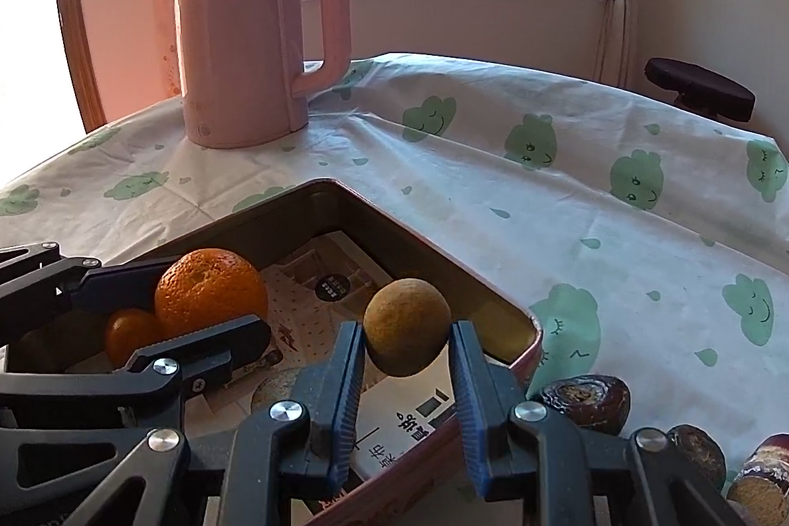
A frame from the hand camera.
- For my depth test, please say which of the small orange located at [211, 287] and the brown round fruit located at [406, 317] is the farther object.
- the small orange
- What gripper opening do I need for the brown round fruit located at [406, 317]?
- around 3 centimeters
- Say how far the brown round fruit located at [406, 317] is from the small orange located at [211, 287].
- around 7 centimeters
